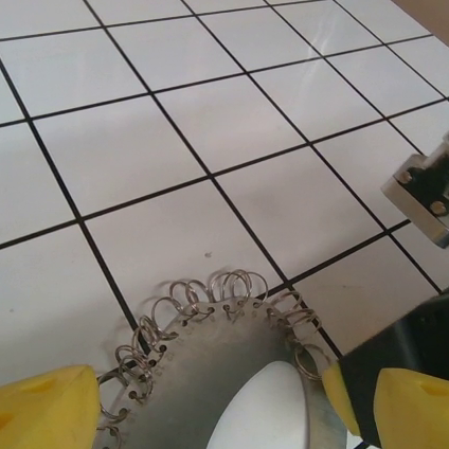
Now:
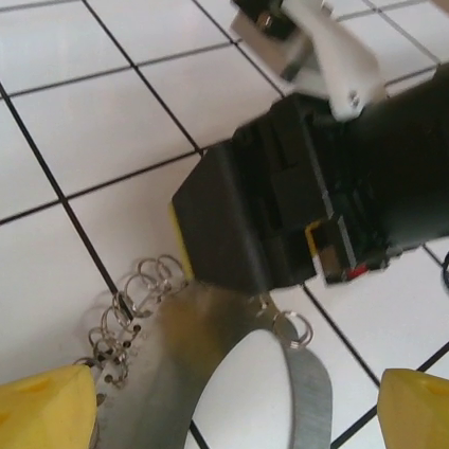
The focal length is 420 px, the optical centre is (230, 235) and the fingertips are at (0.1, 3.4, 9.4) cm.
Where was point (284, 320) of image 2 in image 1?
[304, 352]
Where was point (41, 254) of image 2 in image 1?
[59, 273]
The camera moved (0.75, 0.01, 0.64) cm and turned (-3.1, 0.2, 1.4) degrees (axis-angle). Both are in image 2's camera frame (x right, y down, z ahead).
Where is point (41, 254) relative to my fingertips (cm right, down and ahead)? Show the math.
In image 1: (59, 273)
Lens distortion: small
Without the rotation = (59, 273) rotated by (3.1, -0.2, -1.4) degrees = (59, 254)
Disparity in x = 59 − 41 = 18 px
Pixels from centre = 59 − 230 = -171 px
Depth = (focal length × move right − pixels from centre × move ahead) / disparity = (420 × 0.75 − (-171) × 0.64) / 18 = (315 − (-109.44)) / 18 = 424.44 / 18 = 23.6 cm
Right of the camera = (x − centre x) × depth / focal length = (41 − 230) × 23.6 / 420 = -10.6 cm
Down from the camera = (y − centre y) × depth / focal length = (254 − 235) × 23.6 / 420 = 1.1 cm
From the fingertips = (right, down, depth) − fingertips = (-10.6, 1.1, 23.6) − (0.1, 3.4, 9.4) = (-10.7, -2.3, 14.2) cm
Between the fingers? no
